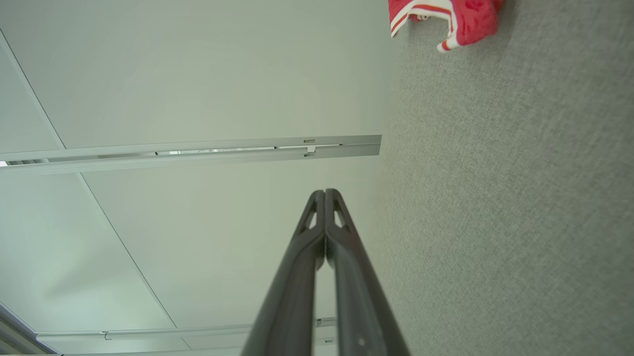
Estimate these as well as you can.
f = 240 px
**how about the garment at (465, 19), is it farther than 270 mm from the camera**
no

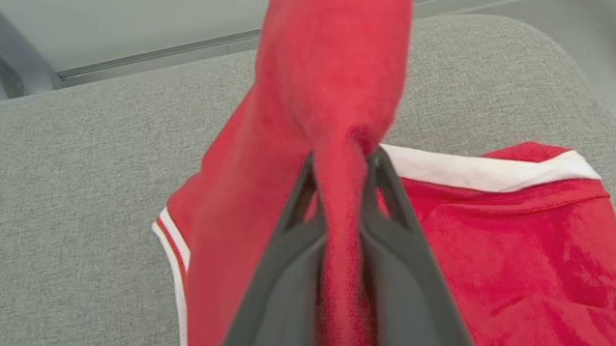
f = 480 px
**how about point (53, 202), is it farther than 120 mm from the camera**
yes

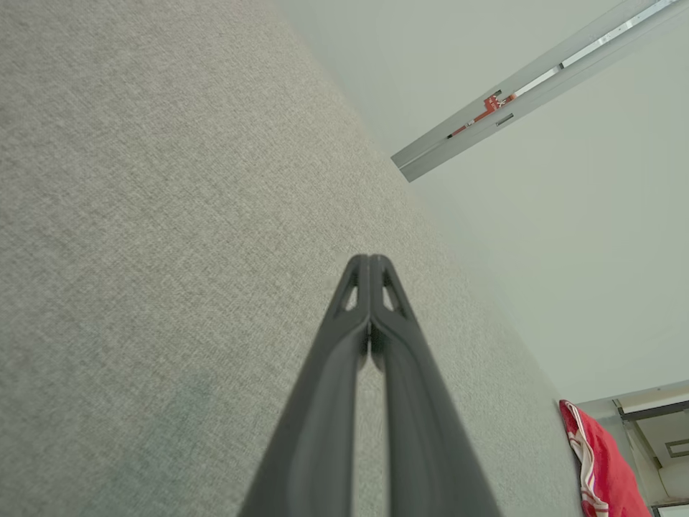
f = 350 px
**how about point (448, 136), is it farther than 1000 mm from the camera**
no

